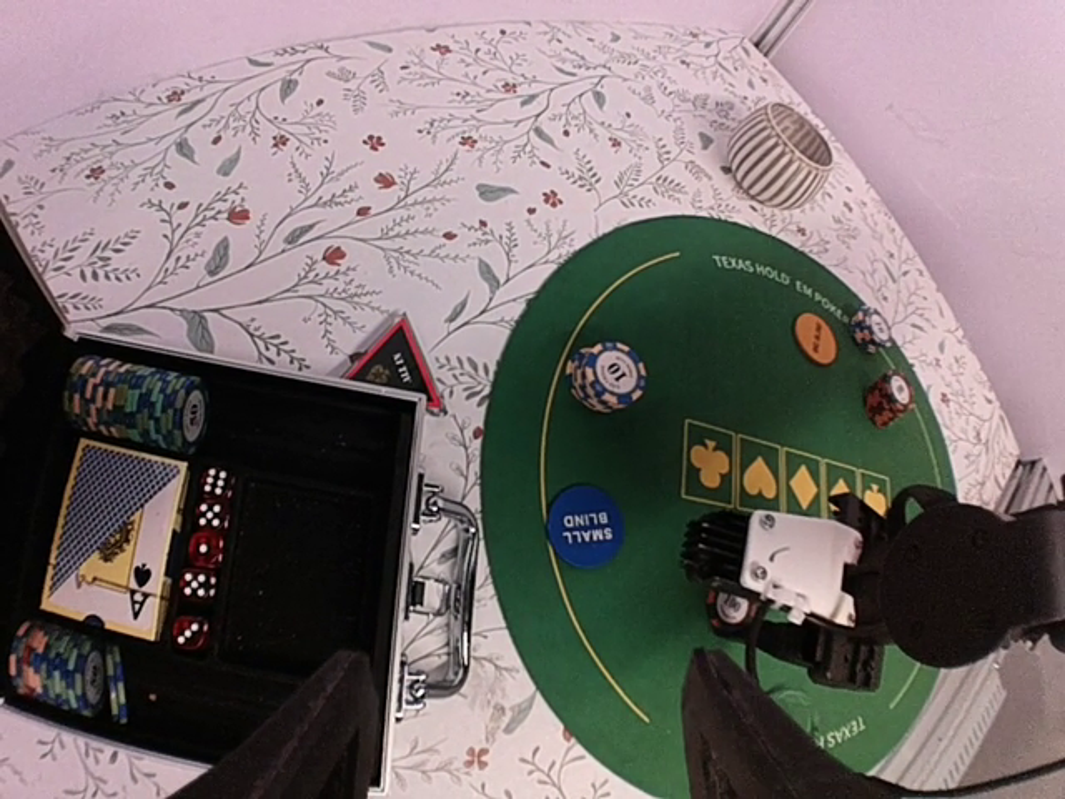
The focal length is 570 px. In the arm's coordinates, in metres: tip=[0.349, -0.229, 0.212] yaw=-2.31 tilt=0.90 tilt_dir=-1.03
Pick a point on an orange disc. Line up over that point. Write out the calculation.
Orange disc: pixel (816, 337)
Where the gripper would land: (409, 641)
Gap right in the image ≈ 0.332 m
Gap up in the image ≈ 0.231 m
Image right, in the arm's axes = (cos(yaw), sin(yaw)) = (cos(-2.31), sin(-2.31)) = (-0.674, -0.739)
Image up, in the arm's axes = (-sin(yaw), cos(yaw)) = (0.739, -0.674)
Move = gap right × image right + gap up × image up = 0.332 × (-0.674, -0.739) + 0.231 × (0.739, -0.674) = (-0.053, -0.401) m
Goal = tip + move = (0.349, -0.229) + (-0.053, -0.401) = (0.296, -0.630) m
Length of the move = √((-0.053)² + (-0.401)²) = 0.404 m
Lined up before moving (within 0.02 m)? 0.404 ≥ 0.02, so no
